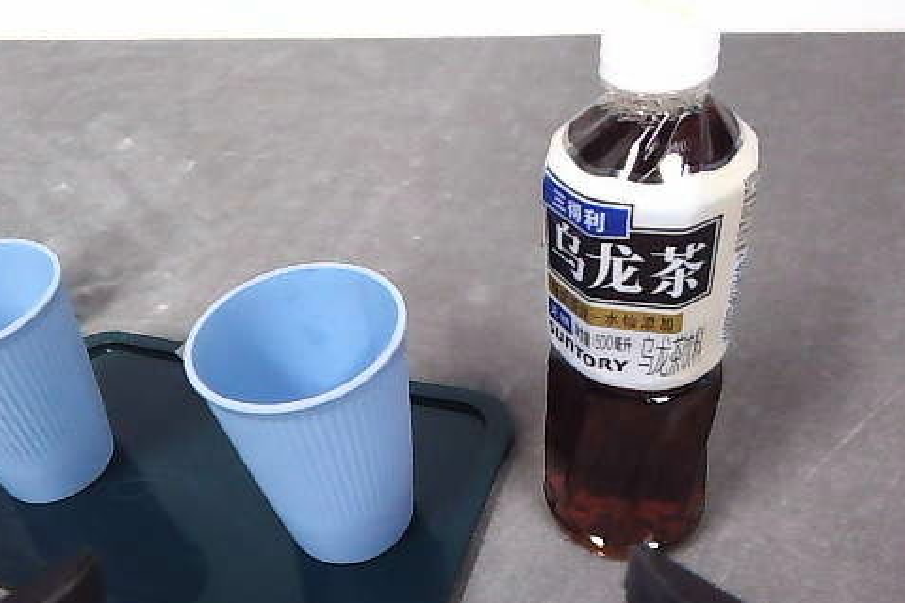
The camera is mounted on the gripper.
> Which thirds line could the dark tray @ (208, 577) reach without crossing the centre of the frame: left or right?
left
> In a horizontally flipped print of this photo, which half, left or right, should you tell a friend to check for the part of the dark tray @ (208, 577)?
right
